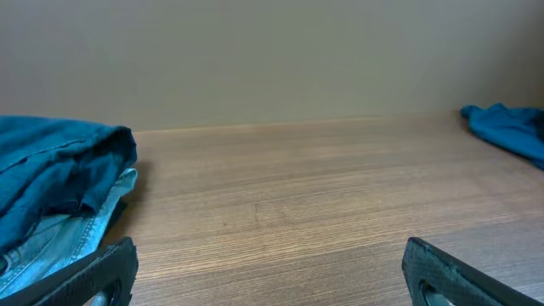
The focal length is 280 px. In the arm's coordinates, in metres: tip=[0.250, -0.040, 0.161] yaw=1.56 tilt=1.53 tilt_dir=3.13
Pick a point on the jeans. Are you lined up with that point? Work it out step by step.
Jeans: pixel (65, 239)
Spot straight below the gripper: below the picture
Error right in the picture: about -0.205 m
Error up in the picture: about 0.133 m
Picture right, in the arm's axes = (cos(yaw), sin(yaw)) = (cos(1.56), sin(1.56)) = (0.011, 1.000)
Picture up, in the arm's axes = (-sin(yaw), cos(yaw)) = (-1.000, 0.011)
Move = error right * picture right + error up * picture up = -0.205 * (0.011, 1.000) + 0.133 * (-1.000, 0.011) = (-0.135, -0.204) m
Goal = tip + move = (0.250, -0.040) + (-0.135, -0.204) = (0.115, -0.244) m
Distance to move = sqrt((-0.135)^2 + (-0.204)^2) = 0.245 m
Lined up (within 0.02 m)? 0.245 >= 0.02, so no
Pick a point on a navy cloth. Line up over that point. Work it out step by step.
Navy cloth: pixel (66, 156)
Spot straight below the gripper: below the picture
Error right in the picture: about -0.224 m
Error up in the picture: about 0.194 m
Picture right, in the arm's axes = (cos(yaw), sin(yaw)) = (cos(1.56), sin(1.56)) = (0.011, 1.000)
Picture up, in the arm's axes = (-sin(yaw), cos(yaw)) = (-1.000, 0.011)
Move = error right * picture right + error up * picture up = -0.224 * (0.011, 1.000) + 0.194 * (-1.000, 0.011) = (-0.196, -0.222) m
Goal = tip + move = (0.250, -0.040) + (-0.196, -0.222) = (0.054, -0.262) m
Distance to move = sqrt((-0.196)^2 + (-0.222)^2) = 0.296 m
Lined up before the move (within 0.02 m)? 0.296 >= 0.02, so no
